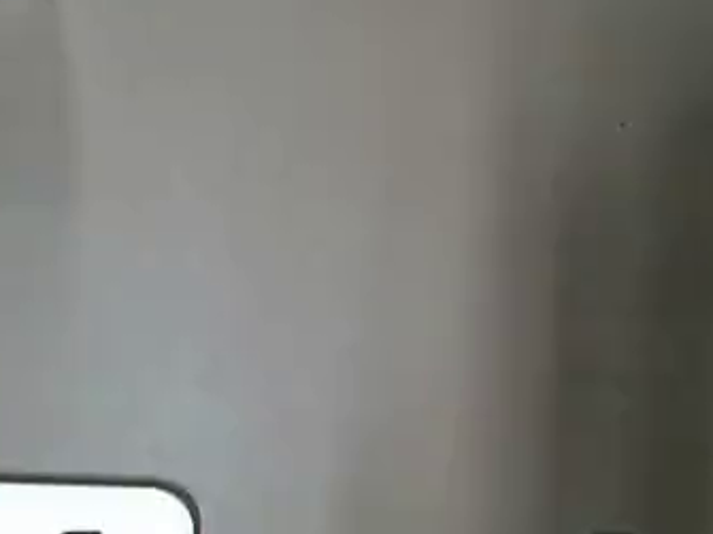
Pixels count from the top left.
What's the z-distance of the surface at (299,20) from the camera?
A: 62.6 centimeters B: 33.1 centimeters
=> A
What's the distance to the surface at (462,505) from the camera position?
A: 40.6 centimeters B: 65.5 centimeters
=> B
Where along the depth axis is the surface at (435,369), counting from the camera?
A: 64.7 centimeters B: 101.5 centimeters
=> A
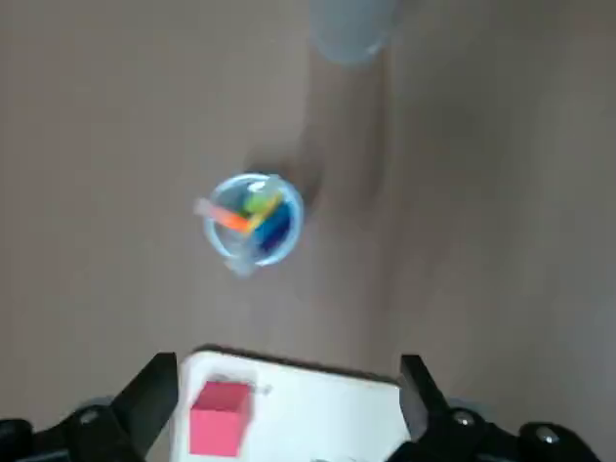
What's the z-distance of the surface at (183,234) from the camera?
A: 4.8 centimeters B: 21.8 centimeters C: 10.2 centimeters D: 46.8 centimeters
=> D
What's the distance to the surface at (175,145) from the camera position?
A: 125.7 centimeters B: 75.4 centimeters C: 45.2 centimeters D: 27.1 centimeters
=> C
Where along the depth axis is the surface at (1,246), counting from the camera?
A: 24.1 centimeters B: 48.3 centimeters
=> B
